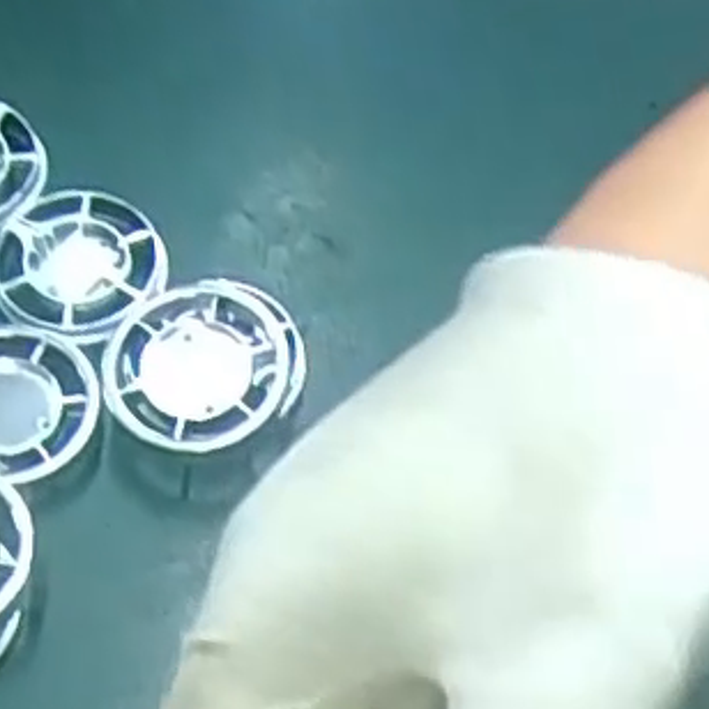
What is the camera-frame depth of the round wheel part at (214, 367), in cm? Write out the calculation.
Opposite edges: (100, 367), (305, 367)
Real span across the line of sight ≈ 4.3 cm
Span in the image = 305 − 100 = 205 px
Focal length ≈ 1320 px
Depth = focal length × real span ÷ span in the image = 1320 × 4.3 ÷ 205 = 27.7 cm
